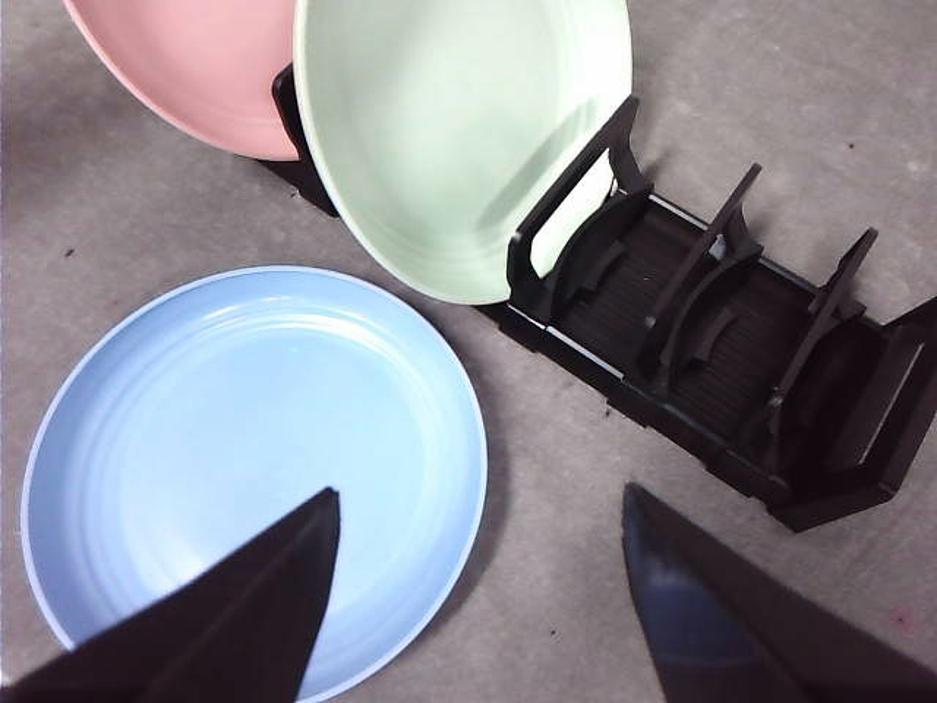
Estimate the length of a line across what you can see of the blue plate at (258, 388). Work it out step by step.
Actual size ≈ 19.8 cm
Edge pixels: (43, 424), (477, 520)
Size in the image = sqrt((477 - 43)^2 + (520 - 424)^2) = 444 px
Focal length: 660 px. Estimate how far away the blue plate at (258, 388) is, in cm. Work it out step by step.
Depth = focal length * actual size / size in the image = 660 * 19.8 / 444 = 29.4 cm
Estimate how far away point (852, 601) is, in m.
0.301
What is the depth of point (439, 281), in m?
0.303
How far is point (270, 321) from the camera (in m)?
0.338
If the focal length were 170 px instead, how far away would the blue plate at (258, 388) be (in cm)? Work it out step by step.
Depth = focal length * actual size / size in the image = 170 * 19.8 / 444 = 7.6 cm
